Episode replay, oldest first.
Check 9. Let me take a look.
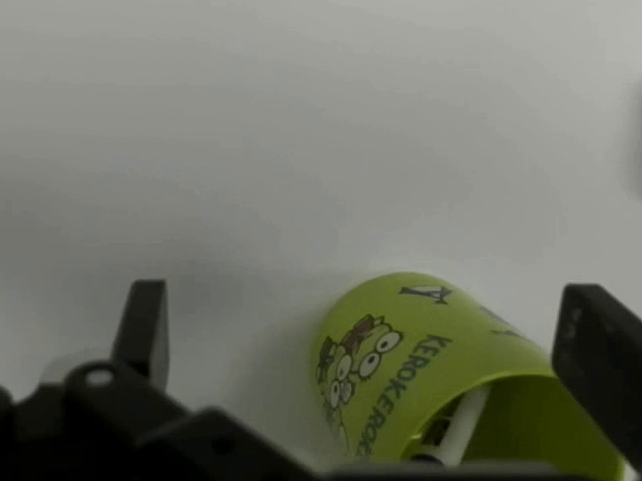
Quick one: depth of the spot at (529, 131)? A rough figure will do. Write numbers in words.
three hundred nineteen millimetres
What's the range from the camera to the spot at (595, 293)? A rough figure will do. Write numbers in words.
one hundred fifty-eight millimetres
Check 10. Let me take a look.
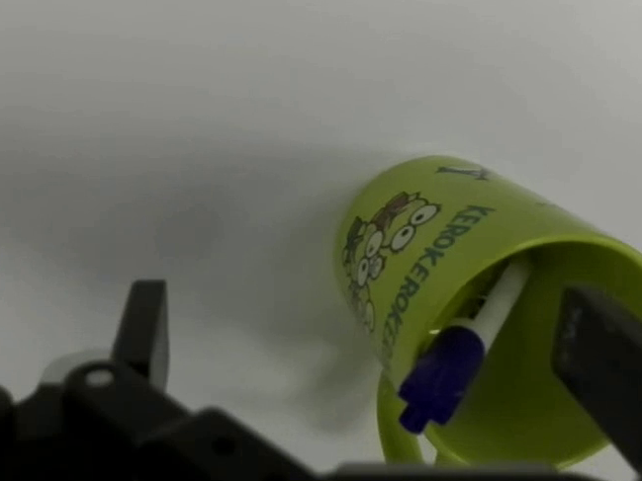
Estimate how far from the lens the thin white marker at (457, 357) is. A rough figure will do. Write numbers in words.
two hundred sixteen millimetres
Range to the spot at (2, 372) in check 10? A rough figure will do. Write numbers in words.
two hundred ninety-two millimetres
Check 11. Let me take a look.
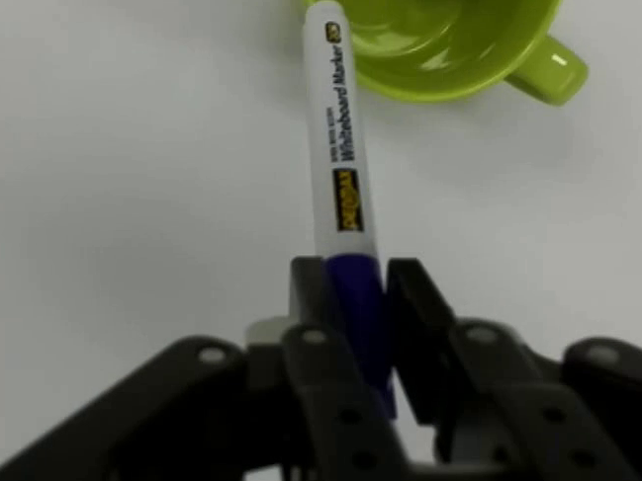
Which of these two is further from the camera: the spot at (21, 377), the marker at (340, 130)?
the spot at (21, 377)
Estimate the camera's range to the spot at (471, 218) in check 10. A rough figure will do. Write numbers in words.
two hundred thirty-eight millimetres
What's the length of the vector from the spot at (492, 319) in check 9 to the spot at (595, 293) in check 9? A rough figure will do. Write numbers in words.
one hundred twenty-one millimetres
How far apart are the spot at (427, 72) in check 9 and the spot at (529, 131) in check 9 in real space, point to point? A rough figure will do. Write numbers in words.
fifty-three millimetres
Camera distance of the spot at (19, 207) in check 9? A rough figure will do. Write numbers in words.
two hundred sixty-nine millimetres
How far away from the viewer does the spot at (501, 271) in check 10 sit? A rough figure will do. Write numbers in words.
two hundred seventy-four millimetres
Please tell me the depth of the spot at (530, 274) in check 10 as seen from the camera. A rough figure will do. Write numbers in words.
two hundred eighty millimetres
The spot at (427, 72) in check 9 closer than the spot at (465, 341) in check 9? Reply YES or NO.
NO
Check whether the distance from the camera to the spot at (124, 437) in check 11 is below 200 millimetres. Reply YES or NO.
YES
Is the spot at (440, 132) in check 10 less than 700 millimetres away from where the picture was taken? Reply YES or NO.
YES
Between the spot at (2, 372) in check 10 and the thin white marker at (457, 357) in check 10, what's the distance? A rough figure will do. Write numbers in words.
one hundred eighty-nine millimetres
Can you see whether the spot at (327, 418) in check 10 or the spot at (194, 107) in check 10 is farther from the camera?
the spot at (327, 418) in check 10
